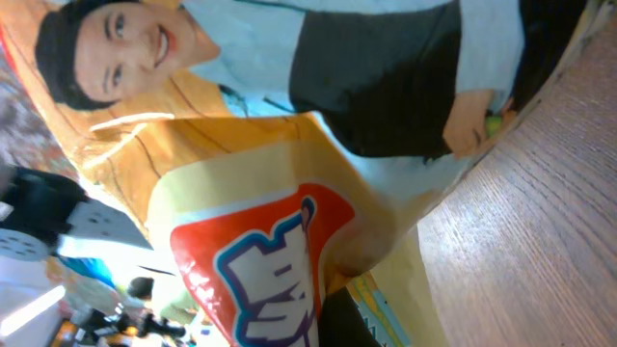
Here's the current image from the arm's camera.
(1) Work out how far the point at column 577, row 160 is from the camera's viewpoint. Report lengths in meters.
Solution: about 0.182 m
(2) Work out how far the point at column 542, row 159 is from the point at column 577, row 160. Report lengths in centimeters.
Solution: about 2.1 cm
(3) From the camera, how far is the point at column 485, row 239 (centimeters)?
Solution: about 23.0 cm
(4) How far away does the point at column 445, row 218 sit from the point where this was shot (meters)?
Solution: about 0.275 m
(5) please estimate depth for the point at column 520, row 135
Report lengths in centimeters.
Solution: about 22.2 cm
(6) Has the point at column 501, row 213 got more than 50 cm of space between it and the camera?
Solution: no
